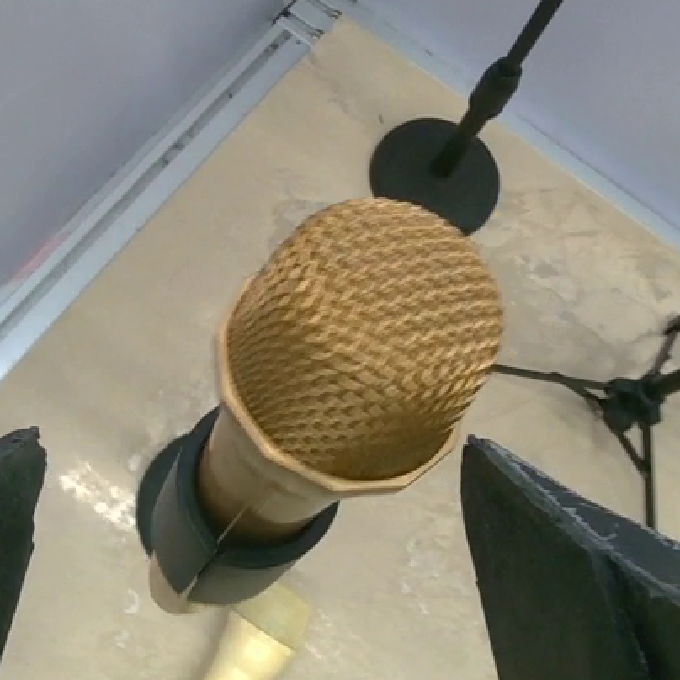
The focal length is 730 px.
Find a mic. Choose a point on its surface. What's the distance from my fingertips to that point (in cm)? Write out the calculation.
Where the fingertips would meet: at (253, 450), depth ~ 14.8 cm
Mic: at (357, 337), depth ~ 11.1 cm
Forward = object depth - fingertip depth = 11.1 - 14.8 = -3.7 cm
Right of the fingertips ~ 1.8 cm
Down from the fingertips ~ -2.3 cm
Straight-line distance = sqrt(forward**2 + right**2 + down**2) = sqrt((-3.7)**2 + 1.8**2 + (-2.3)**2) = 4.7 cm
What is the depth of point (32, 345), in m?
0.52
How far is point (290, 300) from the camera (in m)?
0.12
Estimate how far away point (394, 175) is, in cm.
58.9
